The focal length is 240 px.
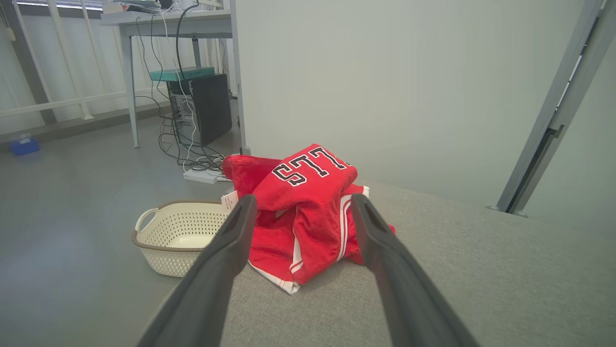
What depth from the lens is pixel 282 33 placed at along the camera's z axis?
0.768 meters

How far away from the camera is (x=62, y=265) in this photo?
27.07 inches

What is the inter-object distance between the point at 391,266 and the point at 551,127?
2.636 feet

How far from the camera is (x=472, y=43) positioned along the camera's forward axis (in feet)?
1.895

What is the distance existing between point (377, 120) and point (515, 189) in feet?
1.475

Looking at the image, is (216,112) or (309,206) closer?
(309,206)

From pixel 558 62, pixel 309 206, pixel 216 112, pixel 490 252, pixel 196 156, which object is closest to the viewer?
pixel 309 206

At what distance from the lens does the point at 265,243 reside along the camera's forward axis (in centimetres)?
31.0

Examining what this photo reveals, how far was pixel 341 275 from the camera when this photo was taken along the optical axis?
30.1cm

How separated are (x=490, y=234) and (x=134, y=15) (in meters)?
1.506

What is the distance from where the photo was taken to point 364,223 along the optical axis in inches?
3.43

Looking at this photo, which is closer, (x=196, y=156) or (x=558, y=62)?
(x=558, y=62)

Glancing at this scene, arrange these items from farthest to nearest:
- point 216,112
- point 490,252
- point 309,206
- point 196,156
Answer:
point 216,112
point 196,156
point 490,252
point 309,206

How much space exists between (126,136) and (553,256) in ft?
7.601

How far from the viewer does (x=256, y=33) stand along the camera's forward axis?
0.801 m

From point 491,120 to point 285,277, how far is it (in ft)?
2.245

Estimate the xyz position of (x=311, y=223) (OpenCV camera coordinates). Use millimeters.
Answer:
(3, 47, 271)

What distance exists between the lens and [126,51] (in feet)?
4.076

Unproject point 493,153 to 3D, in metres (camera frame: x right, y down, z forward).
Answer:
(0.521, -0.084, 0.655)

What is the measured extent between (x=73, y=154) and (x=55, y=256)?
3.672 ft

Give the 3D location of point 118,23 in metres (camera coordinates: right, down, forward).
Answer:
(-0.904, -0.755, 1.068)

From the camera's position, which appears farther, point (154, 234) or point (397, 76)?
point (154, 234)

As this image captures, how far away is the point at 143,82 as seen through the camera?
2.073m
